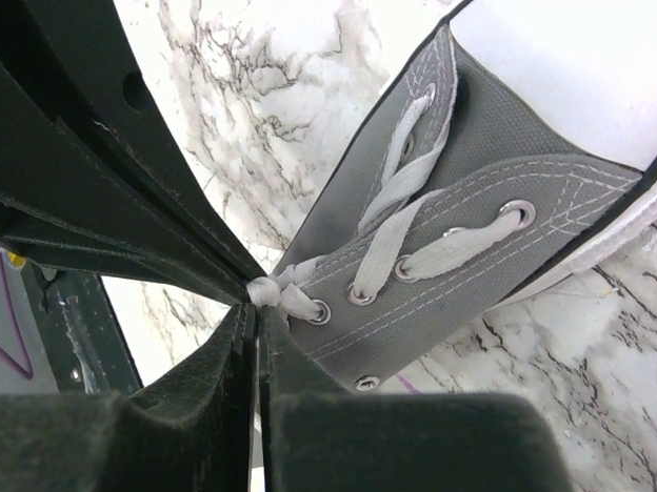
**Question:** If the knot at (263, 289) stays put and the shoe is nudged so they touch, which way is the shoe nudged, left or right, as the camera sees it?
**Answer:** left

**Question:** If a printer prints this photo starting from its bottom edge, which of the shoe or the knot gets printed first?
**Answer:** the knot

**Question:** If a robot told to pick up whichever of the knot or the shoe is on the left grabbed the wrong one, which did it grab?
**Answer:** the shoe

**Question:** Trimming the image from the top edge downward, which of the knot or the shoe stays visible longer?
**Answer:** the knot

